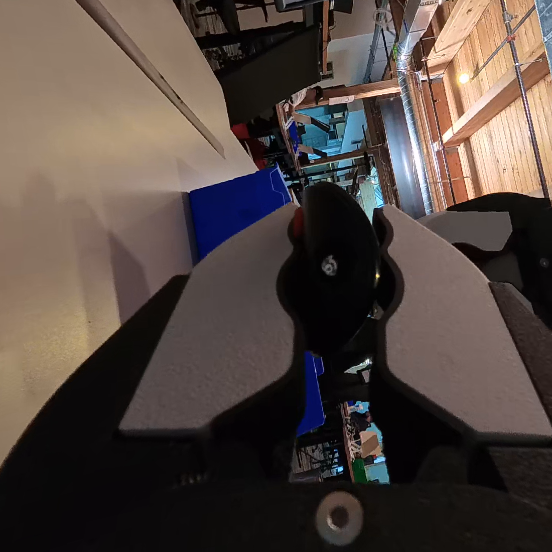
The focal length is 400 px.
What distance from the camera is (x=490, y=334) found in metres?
0.076

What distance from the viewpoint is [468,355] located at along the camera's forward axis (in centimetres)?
7.3

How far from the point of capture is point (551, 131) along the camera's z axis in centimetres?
367.6

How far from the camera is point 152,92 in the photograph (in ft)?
1.311

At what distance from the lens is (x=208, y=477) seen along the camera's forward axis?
0.227 feet

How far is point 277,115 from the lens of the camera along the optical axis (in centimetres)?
439.1

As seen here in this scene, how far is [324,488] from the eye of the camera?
55mm

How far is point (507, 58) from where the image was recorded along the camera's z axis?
408.0 centimetres

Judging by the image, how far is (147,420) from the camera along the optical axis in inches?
2.78
